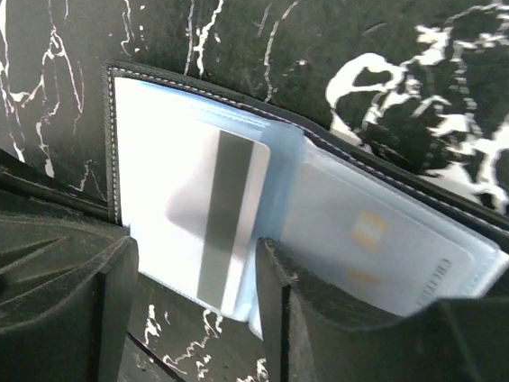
gripper lateral delta to the card holder at column 507, row 262 - Right 8.4 cm
